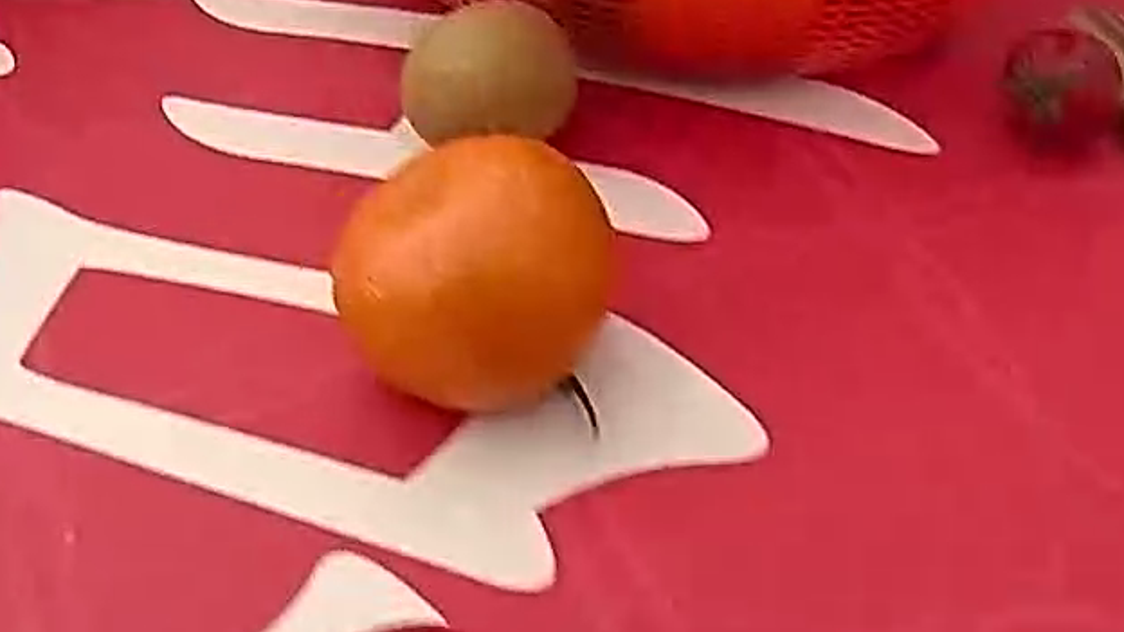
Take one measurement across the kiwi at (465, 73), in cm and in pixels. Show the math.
Actual size: about 2.8 cm
Endpoints: (403, 78), (577, 66)
Apparent size = sqrt((577 - 403)^2 + (78 - 66)^2) = 174 px
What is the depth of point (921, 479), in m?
0.143
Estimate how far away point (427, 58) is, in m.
0.166
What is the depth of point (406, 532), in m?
0.137
